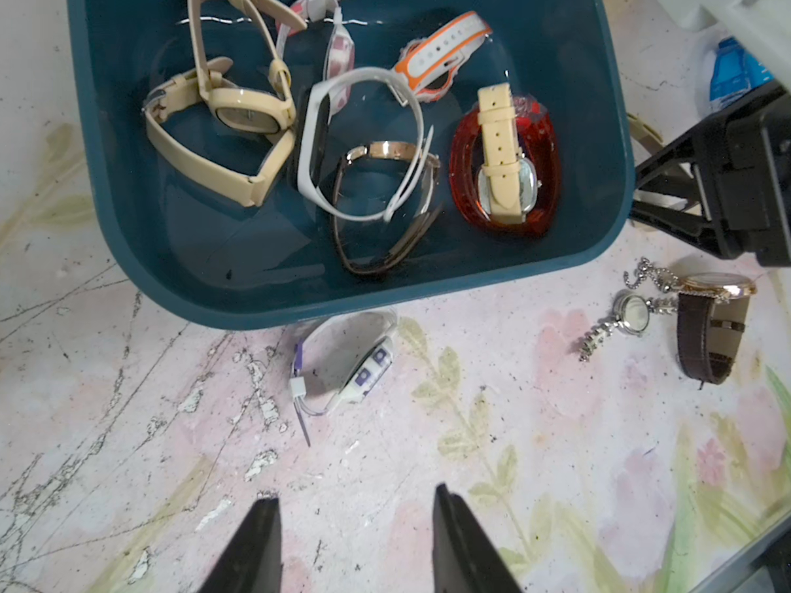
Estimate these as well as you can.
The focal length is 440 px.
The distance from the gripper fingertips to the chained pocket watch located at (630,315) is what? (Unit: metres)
0.269
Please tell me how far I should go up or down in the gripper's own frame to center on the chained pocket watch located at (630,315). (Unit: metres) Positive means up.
-0.067
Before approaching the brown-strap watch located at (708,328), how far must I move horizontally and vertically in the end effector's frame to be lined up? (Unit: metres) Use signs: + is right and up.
[0.230, -0.072]
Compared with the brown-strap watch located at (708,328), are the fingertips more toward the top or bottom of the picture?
bottom
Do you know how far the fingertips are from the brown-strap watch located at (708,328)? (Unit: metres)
0.301
